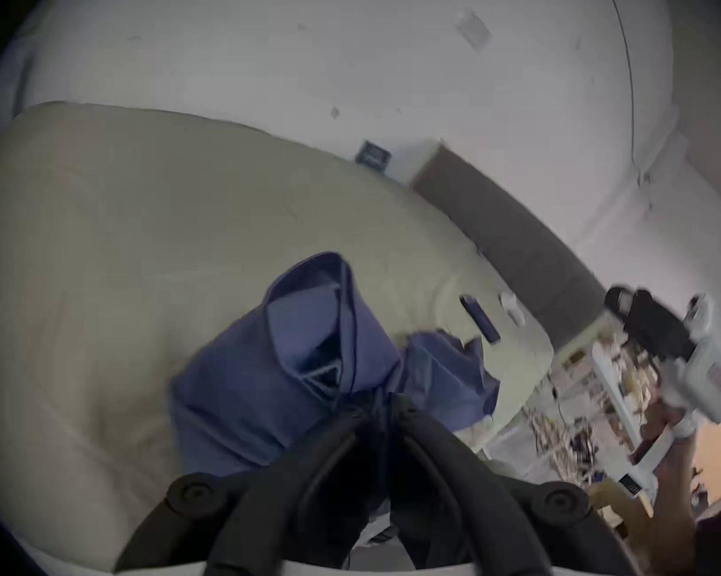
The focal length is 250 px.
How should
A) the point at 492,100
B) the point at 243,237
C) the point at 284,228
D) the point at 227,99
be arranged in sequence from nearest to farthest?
the point at 243,237 → the point at 284,228 → the point at 227,99 → the point at 492,100

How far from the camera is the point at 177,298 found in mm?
244

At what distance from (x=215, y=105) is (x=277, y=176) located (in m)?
0.59

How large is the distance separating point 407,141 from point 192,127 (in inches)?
41.46

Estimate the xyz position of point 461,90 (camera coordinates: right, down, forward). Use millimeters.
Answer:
(529, -1099, 1034)

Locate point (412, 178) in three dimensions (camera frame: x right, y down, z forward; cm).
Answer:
(30.0, -66.2, 139.7)

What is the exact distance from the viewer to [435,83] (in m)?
0.97

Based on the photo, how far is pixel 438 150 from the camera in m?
1.23

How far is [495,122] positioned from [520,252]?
106.4 cm

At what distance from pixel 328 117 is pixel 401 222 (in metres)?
0.65

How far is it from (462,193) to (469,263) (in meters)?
0.45

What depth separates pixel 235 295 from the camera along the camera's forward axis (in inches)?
11.56

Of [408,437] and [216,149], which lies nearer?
[408,437]

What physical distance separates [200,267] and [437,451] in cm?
33.3

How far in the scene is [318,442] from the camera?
0.07 meters

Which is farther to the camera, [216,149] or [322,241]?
[216,149]

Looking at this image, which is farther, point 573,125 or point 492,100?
point 573,125

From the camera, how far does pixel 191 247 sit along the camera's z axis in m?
0.30

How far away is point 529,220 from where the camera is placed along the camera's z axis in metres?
0.82

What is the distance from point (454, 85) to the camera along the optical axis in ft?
3.29

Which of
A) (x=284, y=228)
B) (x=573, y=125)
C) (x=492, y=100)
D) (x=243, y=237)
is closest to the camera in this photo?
(x=243, y=237)

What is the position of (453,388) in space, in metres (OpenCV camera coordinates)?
(0.118, 0.131, 0.295)

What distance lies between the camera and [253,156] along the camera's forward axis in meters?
0.62
